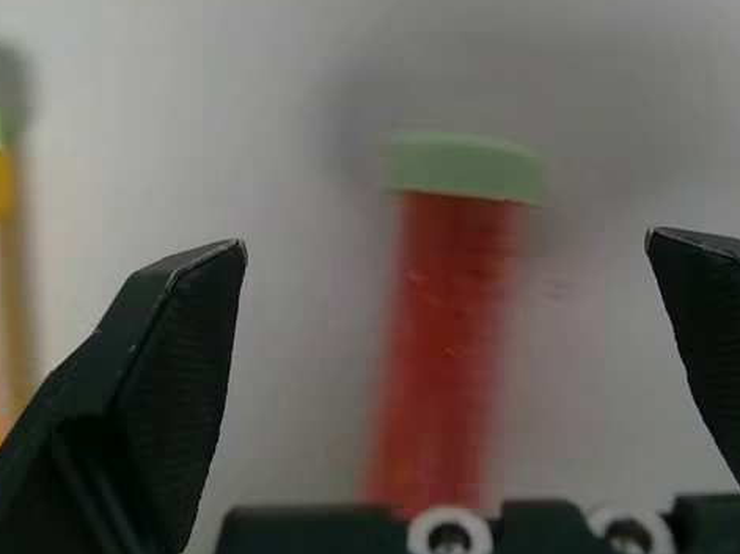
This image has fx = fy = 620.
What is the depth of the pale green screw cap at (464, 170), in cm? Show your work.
True size ≈ 1.1 cm
Edge pixels: (462, 195), (468, 136)
Size in the image = √((468 - 462)² + (195 - 136)²) = 59 px
Depth = focal length × true size / size in the image = 620 × 1.1 / 59 = 11.6 cm
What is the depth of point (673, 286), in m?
0.095
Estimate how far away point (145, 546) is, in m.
0.067
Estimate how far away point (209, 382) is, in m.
0.084
